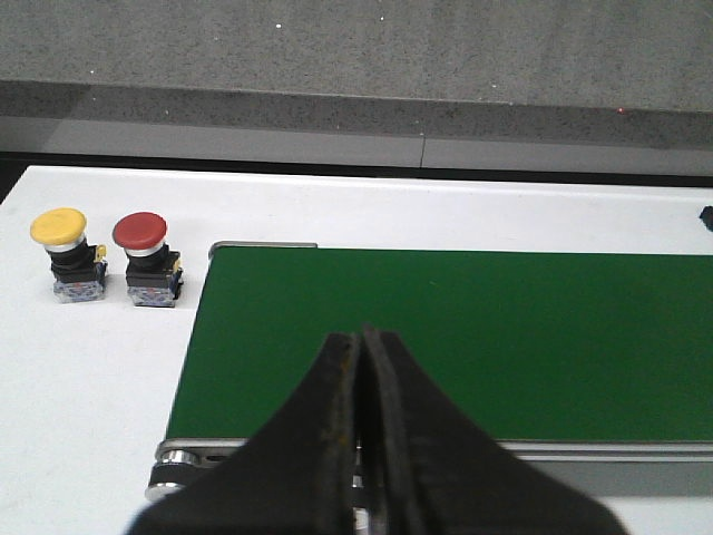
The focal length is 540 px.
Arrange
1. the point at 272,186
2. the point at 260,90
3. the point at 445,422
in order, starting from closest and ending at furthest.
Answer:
the point at 445,422
the point at 260,90
the point at 272,186

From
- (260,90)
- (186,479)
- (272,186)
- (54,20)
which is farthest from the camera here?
(54,20)

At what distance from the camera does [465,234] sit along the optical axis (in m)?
0.527

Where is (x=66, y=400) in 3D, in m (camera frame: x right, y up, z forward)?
(-0.203, -0.110, 0.385)

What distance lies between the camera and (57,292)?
1.441 ft

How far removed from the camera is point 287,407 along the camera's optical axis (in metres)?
0.085

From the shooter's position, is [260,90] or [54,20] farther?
[54,20]

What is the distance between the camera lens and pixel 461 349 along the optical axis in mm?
346

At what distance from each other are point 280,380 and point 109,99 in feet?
1.165

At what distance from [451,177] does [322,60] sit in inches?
7.25

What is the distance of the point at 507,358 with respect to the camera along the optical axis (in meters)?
0.342

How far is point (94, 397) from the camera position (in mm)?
387

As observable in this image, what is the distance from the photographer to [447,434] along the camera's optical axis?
0.252ft

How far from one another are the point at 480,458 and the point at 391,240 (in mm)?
449

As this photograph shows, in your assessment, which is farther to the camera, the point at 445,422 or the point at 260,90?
the point at 260,90

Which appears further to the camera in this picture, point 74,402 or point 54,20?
point 54,20

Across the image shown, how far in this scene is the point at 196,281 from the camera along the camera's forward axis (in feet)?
1.550

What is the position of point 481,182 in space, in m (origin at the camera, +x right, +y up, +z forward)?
(0.134, 0.065, 0.588)

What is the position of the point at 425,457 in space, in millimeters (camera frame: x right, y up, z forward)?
(9, -27, 70)

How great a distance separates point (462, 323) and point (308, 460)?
30.3cm

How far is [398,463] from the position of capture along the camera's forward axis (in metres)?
0.073

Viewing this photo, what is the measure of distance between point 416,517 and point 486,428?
0.261 m

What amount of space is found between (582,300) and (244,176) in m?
0.358
